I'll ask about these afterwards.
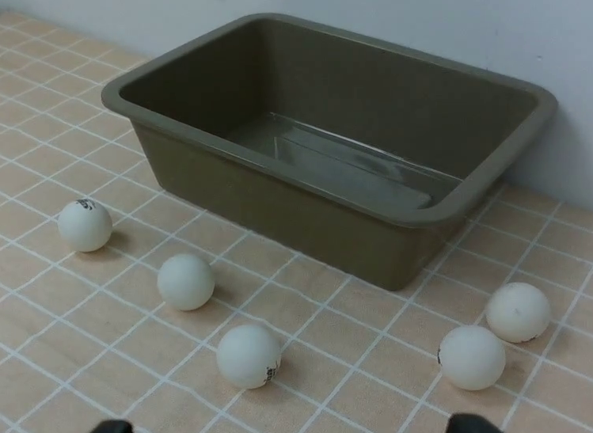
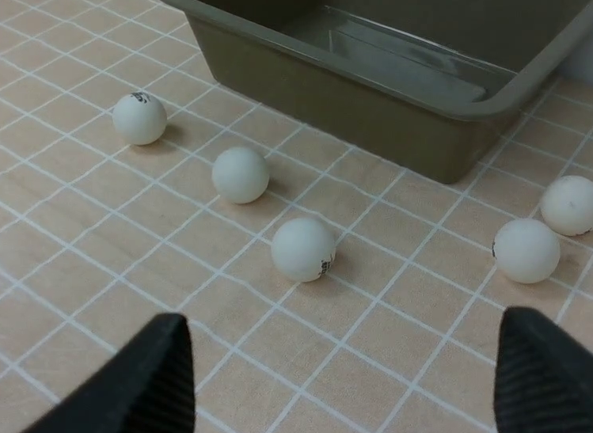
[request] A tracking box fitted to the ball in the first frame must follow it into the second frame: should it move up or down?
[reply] up
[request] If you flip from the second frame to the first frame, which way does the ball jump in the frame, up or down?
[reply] down
